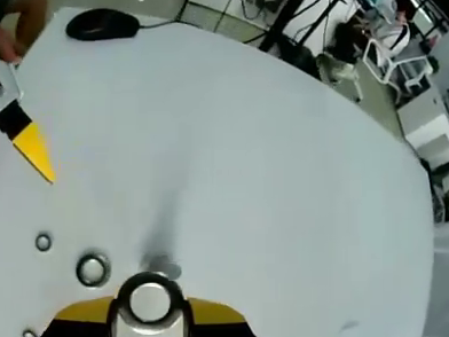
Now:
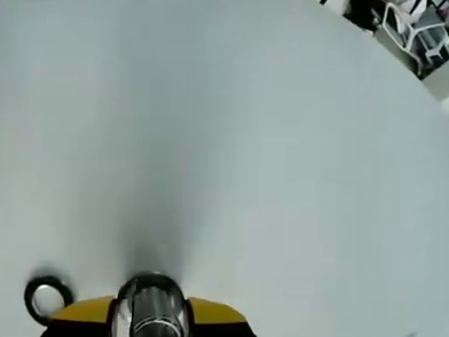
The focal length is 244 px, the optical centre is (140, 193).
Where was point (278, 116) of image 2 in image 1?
[239, 162]
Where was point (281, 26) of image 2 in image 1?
[253, 92]
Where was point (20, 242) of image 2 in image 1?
[75, 233]
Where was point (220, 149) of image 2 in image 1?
[200, 183]
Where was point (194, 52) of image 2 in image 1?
[189, 116]
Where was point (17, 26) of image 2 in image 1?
[62, 73]
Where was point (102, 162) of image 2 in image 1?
[131, 186]
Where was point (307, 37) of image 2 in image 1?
[273, 99]
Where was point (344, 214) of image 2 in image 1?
[281, 226]
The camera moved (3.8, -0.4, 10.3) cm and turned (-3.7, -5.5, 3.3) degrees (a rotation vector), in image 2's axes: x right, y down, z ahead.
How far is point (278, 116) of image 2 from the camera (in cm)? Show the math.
In image 1: (239, 162)
Lens distortion: too large to triangulate
Depth by eye ≈ 15.7 cm
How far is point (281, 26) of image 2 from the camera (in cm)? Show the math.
In image 1: (253, 92)
Lens distortion: too large to triangulate
Depth by eye ≈ 17.7 cm
